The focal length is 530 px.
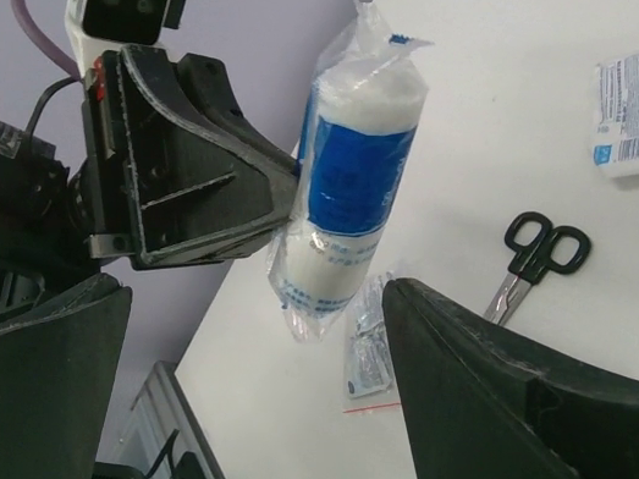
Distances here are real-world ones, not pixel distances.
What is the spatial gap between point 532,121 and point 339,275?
33.6 centimetres

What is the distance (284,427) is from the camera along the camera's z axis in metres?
0.525

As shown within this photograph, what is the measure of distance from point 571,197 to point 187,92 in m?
0.286

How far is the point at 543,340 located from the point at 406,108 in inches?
11.07

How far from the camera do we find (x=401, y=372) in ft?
0.452

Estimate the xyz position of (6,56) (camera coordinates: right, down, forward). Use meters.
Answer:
(-0.357, -0.209, 0.559)

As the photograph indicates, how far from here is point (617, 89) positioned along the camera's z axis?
1.244 ft

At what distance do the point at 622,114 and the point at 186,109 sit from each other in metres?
0.302

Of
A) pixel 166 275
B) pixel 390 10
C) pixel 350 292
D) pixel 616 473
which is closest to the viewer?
pixel 616 473

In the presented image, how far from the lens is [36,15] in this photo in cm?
56.2

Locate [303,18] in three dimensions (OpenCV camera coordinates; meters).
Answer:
(-0.023, -0.307, 0.725)

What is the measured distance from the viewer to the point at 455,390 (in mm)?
101

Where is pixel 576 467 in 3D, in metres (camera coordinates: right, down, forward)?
(0.029, 0.026, 0.065)

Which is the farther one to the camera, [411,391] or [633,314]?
[633,314]

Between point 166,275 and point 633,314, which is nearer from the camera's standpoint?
point 633,314

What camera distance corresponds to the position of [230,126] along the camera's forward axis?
0.218 m

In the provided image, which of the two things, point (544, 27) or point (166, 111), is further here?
point (544, 27)

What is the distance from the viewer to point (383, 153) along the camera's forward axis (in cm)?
14.5

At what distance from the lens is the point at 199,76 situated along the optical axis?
0.241 meters

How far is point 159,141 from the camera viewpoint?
8.96 inches

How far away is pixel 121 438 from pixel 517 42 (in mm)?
742

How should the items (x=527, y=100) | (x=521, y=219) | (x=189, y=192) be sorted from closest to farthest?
(x=189, y=192), (x=521, y=219), (x=527, y=100)

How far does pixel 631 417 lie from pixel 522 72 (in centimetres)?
46.6
